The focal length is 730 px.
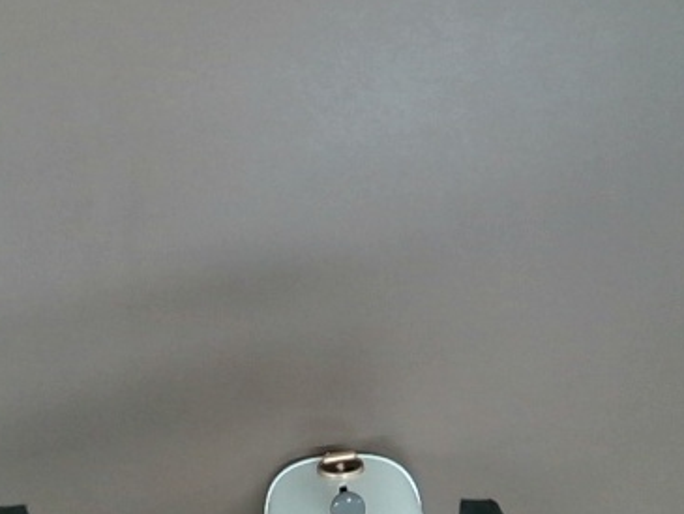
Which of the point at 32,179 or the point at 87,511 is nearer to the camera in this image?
the point at 32,179

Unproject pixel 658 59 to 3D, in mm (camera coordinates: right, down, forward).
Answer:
(261, -164, 613)

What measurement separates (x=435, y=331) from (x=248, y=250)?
0.579 ft

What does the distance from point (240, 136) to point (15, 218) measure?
209mm

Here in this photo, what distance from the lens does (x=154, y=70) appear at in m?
0.601

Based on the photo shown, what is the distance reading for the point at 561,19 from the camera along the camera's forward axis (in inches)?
23.90

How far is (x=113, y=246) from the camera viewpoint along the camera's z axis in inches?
24.32

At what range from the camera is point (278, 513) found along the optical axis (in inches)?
22.81

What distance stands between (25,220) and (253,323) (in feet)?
0.715

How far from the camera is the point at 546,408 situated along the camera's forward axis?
648mm

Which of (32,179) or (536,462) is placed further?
(536,462)

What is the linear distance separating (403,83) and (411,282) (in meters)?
0.168

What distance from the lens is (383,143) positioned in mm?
615

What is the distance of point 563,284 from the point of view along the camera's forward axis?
0.635 meters

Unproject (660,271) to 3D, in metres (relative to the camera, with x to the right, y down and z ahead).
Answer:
(0.271, 0.012, 0.636)

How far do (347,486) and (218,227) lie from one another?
0.238m

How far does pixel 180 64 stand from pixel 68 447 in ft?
1.158

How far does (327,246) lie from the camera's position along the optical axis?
24.58 inches

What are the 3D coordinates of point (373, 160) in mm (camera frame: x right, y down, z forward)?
(26, -82, 617)

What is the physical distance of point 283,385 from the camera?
0.638 metres
